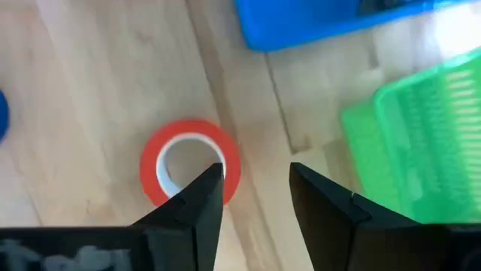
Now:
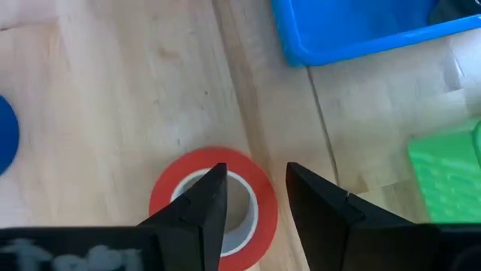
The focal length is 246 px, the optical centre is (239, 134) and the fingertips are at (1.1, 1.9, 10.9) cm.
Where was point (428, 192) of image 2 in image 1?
[354, 147]
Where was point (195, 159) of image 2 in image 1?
[174, 130]
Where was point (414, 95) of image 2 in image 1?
[346, 72]
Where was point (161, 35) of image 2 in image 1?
[139, 22]
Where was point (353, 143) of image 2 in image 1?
[301, 112]
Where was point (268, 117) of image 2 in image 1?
[233, 91]
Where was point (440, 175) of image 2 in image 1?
[362, 134]
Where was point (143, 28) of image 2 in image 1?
[121, 15]
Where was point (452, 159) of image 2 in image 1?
[370, 123]
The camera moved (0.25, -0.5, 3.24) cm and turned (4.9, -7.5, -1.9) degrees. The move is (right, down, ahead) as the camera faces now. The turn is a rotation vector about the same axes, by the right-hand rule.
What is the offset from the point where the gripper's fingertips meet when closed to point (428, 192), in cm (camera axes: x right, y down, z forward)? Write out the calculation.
Same point in image 1: (354, 147)
Lens distortion: small, but the shift is too small to rely on once the turn is undone
Estimated depth ≈ 13.8 cm
Right of the camera ≈ 10.8 cm
Down from the camera ≈ 3.3 cm
From the fingertips = (right, down, depth) − fingertips = (10.8, 3.3, 13.8) − (1.1, 1.9, 10.9) = (9.7, 1.4, 2.9) cm
Would the fingertips close on that exact spot? no
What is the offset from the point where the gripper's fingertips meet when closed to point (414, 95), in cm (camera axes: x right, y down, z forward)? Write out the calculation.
Same point in image 1: (346, 72)
Lens distortion: small
Corrected for the turn = (346, 72) rotated by (-4.9, 7.5, 1.9) degrees = (386, 95)
Parallax in x = 386 − 414 = -28 px
Pixels from centre = 386 − 239 = 147 px
Depth = (focal length × move right − pixels from centre × move ahead) / parallax = (246 × 0.25 − 147 × 3.24) / (-28) = (61.5 − 476.28) / (-28) = -414.78 / (-28) = 14.8 cm
Right of the camera ≈ 10.7 cm
Down from the camera ≈ -2.3 cm
From the fingertips = (right, down, depth) − fingertips = (10.7, -2.3, 14.8) − (1.1, 1.9, 10.9) = (9.6, -4.2, 3.9) cm
Would the fingertips close on that exact spot? no
